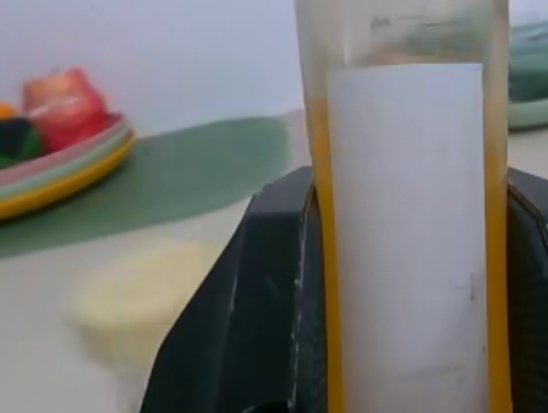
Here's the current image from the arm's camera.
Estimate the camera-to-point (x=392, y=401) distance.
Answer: Around 84 mm
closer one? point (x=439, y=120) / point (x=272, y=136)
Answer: Point (x=439, y=120)
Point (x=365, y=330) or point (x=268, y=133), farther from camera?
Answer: Point (x=268, y=133)
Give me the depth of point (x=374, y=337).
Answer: Around 83 mm
